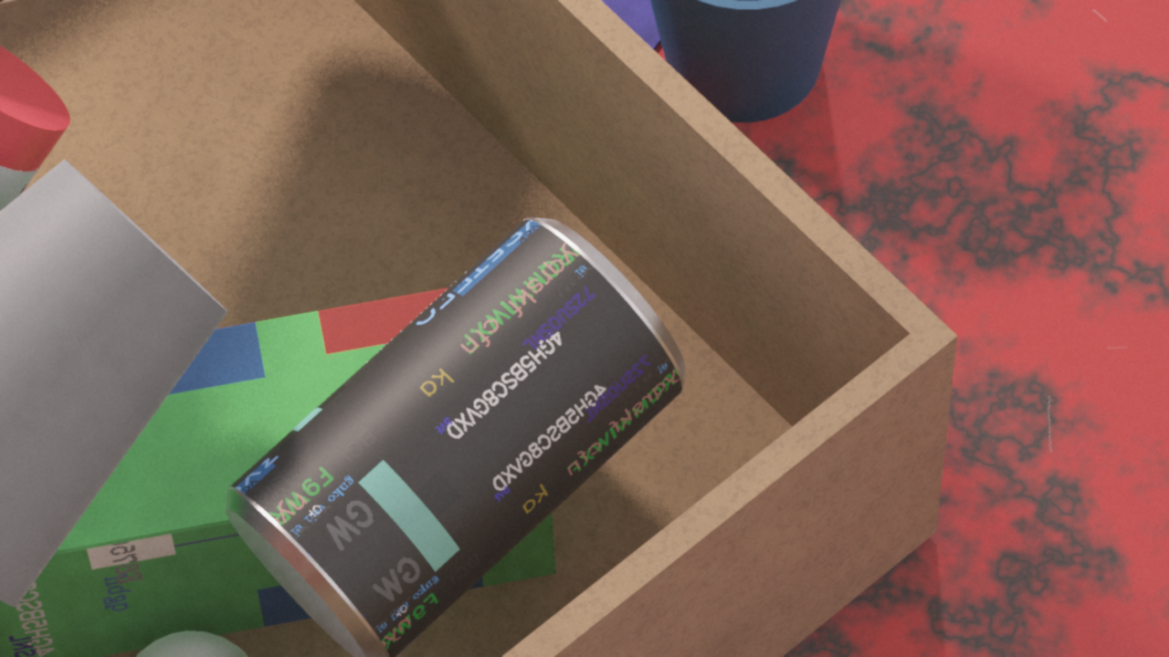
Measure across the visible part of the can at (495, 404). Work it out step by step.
True size ~ 13.0 cm
Opposite edges: (288, 593), (629, 283)
Size in pixels = sqrt((629 - 288)**2 + (593 - 283)**2) = 461 px
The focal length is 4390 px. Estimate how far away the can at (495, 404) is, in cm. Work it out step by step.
Depth = focal length * true size / size in pixels = 4390 * 13.0 / 461 = 123.8 cm
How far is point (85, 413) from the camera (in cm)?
118.3
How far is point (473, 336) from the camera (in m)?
1.206
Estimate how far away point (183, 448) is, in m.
1.262
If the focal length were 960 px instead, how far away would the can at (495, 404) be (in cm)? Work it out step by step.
Depth = focal length * true size / size in pixels = 960 * 13.0 / 461 = 27.1 cm
